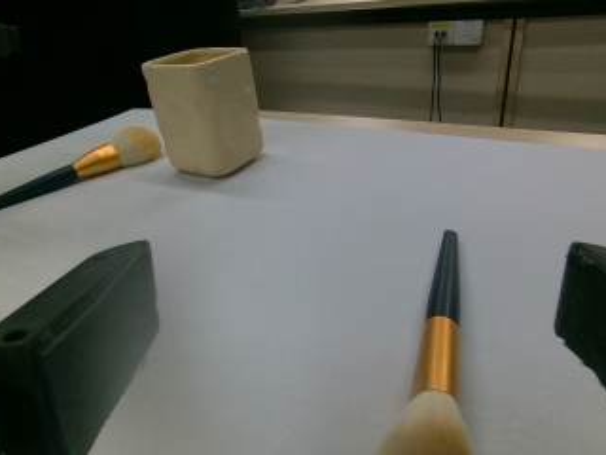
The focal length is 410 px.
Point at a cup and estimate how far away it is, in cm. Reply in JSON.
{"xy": [199, 80], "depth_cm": 35.3}
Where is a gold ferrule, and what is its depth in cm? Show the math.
Pixel: (434, 374)
Opposite edges: (419, 357), (457, 357)
Size in the image = 457 - 419 = 38 px
Actual size ~ 1.6 cm
Depth = focal length * actual size / size in the image = 410 * 1.6 / 38 = 17.3 cm
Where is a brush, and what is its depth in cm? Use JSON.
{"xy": [133, 146], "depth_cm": 44.9}
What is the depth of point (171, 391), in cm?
19.6
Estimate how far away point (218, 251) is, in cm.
29.6
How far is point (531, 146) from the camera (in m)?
0.397
